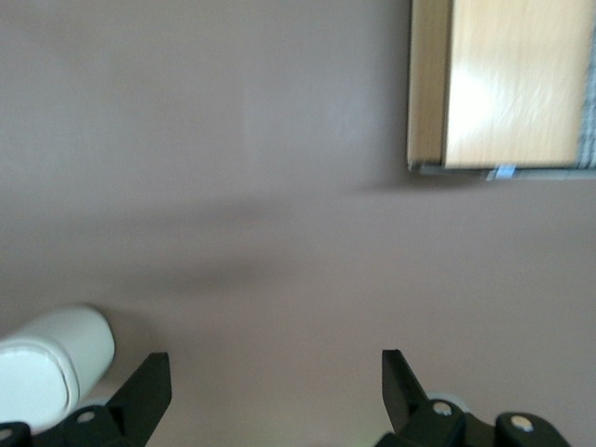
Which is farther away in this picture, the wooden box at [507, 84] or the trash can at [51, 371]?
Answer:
The trash can sits farther back.
